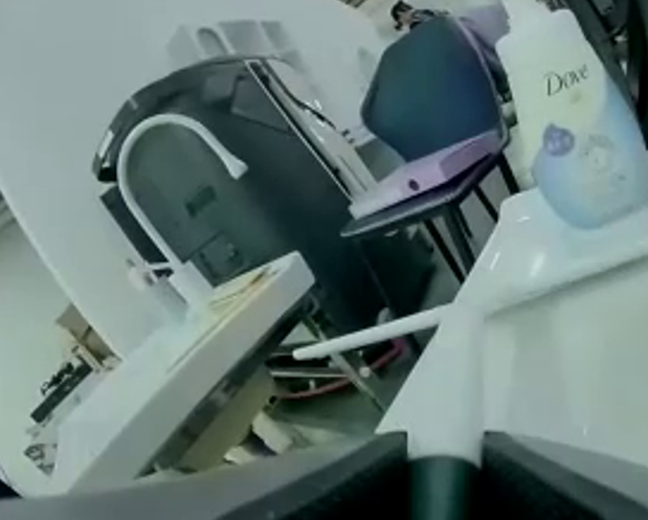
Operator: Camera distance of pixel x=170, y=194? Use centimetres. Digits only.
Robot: 103.0
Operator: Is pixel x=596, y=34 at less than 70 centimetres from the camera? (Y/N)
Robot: Y
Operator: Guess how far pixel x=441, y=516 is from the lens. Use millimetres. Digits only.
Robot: 81
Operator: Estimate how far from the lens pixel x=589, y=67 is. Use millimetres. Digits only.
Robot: 129
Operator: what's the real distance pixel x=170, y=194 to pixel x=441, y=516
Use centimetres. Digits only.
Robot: 108.3
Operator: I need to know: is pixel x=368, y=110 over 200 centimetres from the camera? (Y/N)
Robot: N
